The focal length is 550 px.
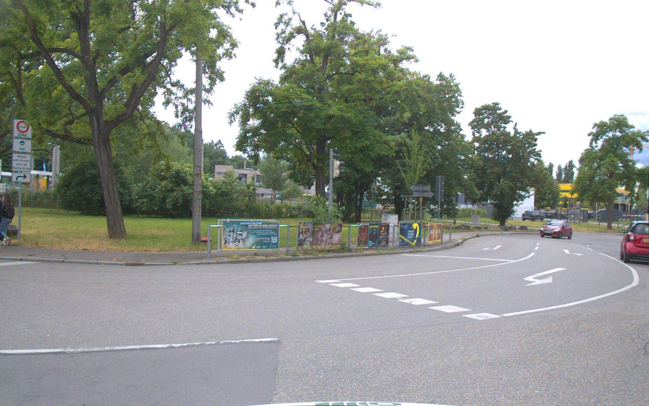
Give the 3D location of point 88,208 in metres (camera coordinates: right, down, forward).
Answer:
(-16.72, 0.62, 37.88)

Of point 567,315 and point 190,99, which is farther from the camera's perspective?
point 190,99

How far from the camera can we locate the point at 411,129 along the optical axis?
1632 inches

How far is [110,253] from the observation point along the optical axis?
55.8 feet

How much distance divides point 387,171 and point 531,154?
72.3ft

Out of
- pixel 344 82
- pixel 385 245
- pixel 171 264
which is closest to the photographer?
pixel 171 264

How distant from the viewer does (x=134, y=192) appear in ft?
130

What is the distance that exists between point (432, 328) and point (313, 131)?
721 inches

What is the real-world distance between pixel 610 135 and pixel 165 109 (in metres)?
57.0

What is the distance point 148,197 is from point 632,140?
54538mm

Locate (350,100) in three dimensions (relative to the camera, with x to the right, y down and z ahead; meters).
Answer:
(0.96, -4.34, 25.21)

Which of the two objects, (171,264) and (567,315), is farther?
(171,264)

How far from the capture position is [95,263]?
50.5ft

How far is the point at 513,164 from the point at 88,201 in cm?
3797

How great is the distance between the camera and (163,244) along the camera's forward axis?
60.8 feet

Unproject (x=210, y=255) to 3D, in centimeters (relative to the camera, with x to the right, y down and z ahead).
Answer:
(-363, 161, 1663)

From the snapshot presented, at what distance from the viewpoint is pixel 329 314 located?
7837 mm

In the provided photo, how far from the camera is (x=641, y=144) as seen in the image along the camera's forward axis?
207ft

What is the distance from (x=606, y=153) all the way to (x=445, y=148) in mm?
28015

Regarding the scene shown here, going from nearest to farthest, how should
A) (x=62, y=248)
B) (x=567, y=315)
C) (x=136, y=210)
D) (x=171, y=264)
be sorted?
(x=567, y=315) → (x=171, y=264) → (x=62, y=248) → (x=136, y=210)

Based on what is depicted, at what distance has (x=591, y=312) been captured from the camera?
27.4ft

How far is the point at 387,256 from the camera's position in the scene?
742 inches

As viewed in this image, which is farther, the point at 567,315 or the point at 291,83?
the point at 291,83
